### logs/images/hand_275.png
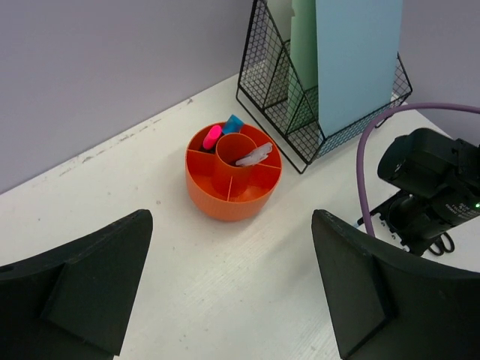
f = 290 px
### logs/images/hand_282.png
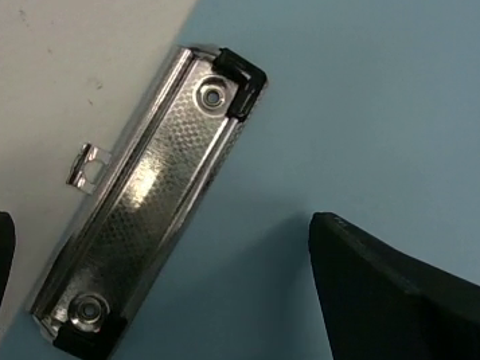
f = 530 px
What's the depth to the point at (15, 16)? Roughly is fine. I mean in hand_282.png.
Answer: It's roughly 6 inches from the lens.
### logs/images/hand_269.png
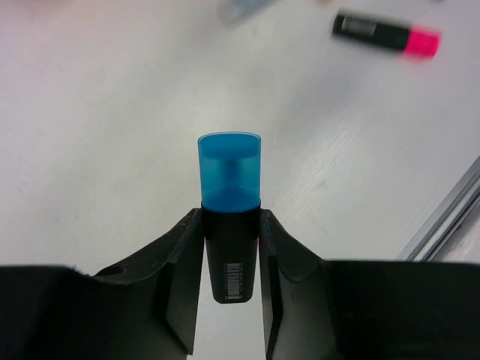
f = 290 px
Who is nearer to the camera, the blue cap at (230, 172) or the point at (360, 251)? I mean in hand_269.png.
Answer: Should be the blue cap at (230, 172).
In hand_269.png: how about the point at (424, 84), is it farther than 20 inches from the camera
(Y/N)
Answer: N.
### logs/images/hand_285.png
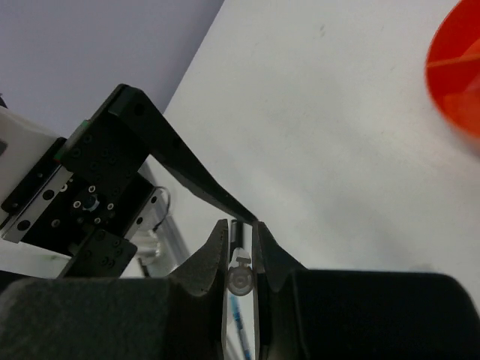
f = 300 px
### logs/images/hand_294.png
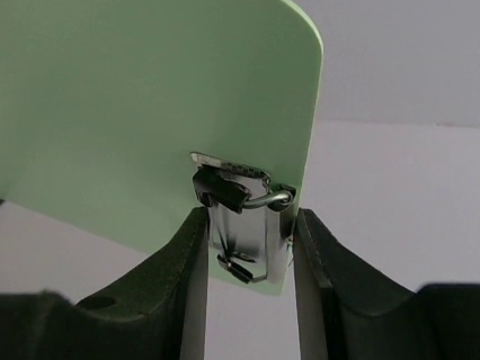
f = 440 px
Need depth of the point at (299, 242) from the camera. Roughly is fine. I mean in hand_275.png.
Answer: Estimated at 20 inches.
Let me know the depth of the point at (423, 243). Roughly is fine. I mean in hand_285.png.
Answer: I'd estimate 12 inches.
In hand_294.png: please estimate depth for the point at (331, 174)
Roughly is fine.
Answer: Around 19 inches.
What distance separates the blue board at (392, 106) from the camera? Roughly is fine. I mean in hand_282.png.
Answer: Its depth is about 6 inches.
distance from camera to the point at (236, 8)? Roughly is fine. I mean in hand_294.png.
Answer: 4 inches or so.
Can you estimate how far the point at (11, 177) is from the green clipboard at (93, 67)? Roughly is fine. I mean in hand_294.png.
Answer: Estimated: 4 inches.
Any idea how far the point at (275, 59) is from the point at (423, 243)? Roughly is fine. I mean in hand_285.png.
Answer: Around 14 inches.
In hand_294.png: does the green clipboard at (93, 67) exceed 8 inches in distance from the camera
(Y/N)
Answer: N.
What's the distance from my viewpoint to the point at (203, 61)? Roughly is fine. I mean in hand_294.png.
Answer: Maybe 4 inches.
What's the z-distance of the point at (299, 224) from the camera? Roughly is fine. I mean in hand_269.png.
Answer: Roughly 12 inches from the viewpoint.
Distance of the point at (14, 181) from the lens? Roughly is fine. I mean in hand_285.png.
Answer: 6 inches from the camera.
